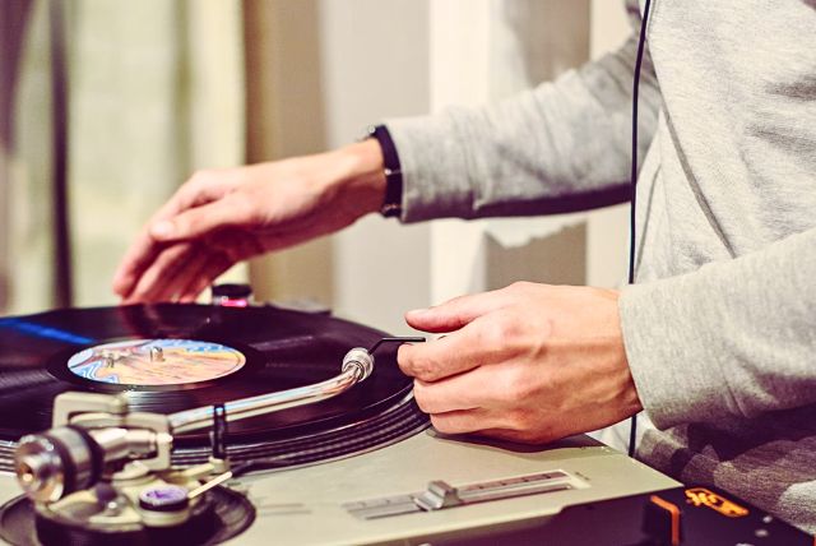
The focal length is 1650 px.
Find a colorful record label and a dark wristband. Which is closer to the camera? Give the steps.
Colorful record label: pixel (156, 362), depth ≈ 92.1 cm
Dark wristband: pixel (389, 172), depth ≈ 109.4 cm
Compare the depths: 92.1 < 109.4
Closer to the camera: colorful record label
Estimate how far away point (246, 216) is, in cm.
106.1
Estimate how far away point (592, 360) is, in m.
0.812
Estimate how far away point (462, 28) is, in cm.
138.6
